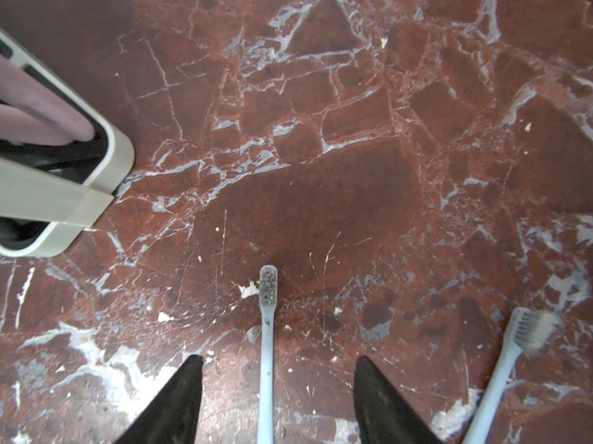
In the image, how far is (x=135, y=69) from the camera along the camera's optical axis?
0.146 metres

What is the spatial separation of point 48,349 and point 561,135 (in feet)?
1.074

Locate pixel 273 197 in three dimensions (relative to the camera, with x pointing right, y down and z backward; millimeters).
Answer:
(-14, -13, -149)

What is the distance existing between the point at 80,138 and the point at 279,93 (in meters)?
0.111

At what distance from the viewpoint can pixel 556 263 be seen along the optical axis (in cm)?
16.4

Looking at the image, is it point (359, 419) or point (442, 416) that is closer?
point (359, 419)

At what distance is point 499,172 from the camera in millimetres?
166

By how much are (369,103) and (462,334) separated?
140 mm

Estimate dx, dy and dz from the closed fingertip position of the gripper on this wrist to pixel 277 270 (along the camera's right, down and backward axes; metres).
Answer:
(-0.004, -0.025, -0.051)

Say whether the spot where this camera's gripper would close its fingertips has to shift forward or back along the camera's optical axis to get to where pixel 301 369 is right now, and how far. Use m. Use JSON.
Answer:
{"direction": "forward", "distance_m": 0.047}

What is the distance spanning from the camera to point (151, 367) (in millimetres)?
133

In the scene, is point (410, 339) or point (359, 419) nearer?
point (359, 419)

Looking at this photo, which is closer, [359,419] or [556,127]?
[359,419]

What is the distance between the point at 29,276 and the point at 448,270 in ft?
0.795

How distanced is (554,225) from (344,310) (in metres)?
0.138

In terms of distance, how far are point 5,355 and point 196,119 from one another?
0.163 meters

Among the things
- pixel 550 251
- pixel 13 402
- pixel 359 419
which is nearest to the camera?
pixel 359 419

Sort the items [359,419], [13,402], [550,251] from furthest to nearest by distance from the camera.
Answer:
[550,251] > [13,402] > [359,419]

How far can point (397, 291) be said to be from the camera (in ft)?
0.499

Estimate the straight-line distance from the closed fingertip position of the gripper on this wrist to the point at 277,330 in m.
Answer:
0.048

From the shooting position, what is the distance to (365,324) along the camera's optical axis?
0.148 metres

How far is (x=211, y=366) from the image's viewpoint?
13.6cm

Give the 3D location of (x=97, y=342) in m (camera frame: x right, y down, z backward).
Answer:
(-0.112, 0.063, -0.130)

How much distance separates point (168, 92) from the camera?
0.147m

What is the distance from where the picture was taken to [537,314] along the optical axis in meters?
0.147

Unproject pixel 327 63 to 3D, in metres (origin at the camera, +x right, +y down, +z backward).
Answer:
(0.019, -0.093, -0.160)

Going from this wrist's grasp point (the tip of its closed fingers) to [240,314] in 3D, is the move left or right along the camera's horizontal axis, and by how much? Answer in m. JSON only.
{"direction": "left", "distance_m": 0.025}
